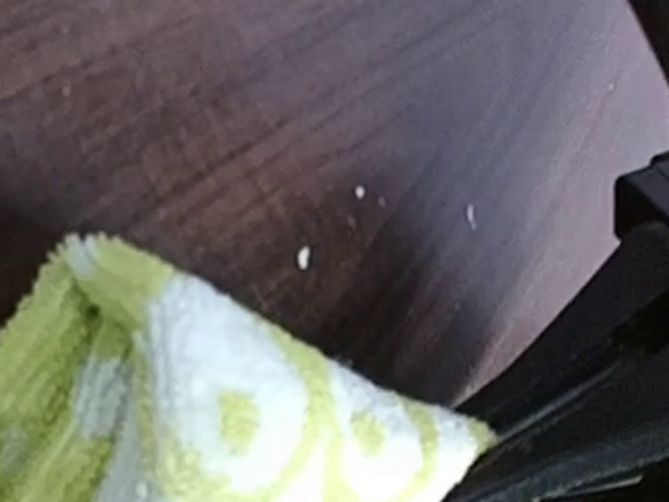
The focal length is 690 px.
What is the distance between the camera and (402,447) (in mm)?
106

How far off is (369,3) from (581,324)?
81 mm

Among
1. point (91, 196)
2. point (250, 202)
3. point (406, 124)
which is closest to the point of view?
point (91, 196)

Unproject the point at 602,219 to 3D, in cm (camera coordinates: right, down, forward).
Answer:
(11.1, -1.3, 27.4)

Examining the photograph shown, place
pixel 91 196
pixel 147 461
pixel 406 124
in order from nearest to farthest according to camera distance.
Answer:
pixel 147 461 → pixel 91 196 → pixel 406 124

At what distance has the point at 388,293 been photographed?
15.0 cm

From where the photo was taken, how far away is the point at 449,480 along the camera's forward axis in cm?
11.9

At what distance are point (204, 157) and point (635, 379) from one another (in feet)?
0.280

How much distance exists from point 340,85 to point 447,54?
4.7 cm

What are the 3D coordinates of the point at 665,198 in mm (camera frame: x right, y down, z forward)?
(75, -11, 145)

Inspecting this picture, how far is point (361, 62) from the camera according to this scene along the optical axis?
14.2 centimetres

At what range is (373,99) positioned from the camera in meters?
0.145

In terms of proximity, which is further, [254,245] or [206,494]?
[254,245]

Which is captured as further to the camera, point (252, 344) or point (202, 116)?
point (202, 116)

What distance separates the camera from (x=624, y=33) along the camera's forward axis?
0.315m

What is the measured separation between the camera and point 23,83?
84 millimetres

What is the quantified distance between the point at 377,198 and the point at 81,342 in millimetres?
82

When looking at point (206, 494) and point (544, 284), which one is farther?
point (544, 284)

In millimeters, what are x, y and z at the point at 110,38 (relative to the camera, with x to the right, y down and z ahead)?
(-32, -31, 94)

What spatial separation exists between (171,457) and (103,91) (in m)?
0.054

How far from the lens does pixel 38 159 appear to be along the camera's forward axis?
8.6cm

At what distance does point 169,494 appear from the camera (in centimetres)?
6.6
